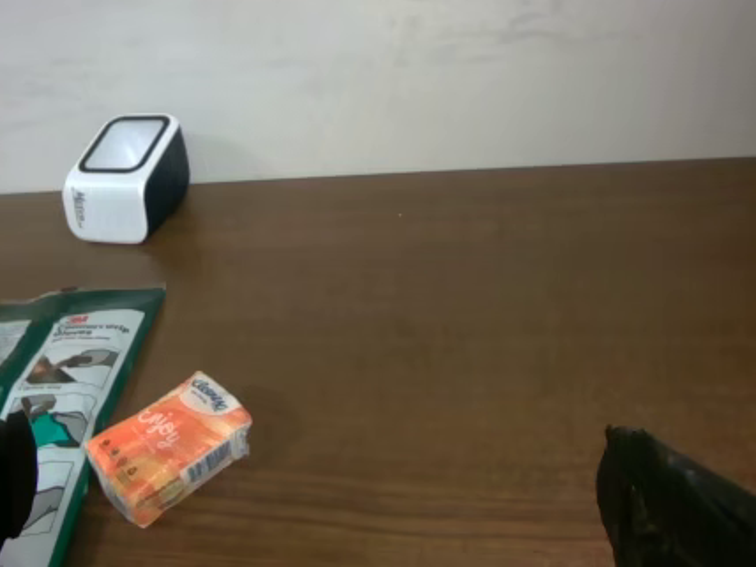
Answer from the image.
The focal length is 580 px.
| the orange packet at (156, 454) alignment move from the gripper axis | left: 7.3 centimeters, then down: 13.9 centimeters |
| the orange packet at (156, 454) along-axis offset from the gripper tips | 14.2 centimeters |
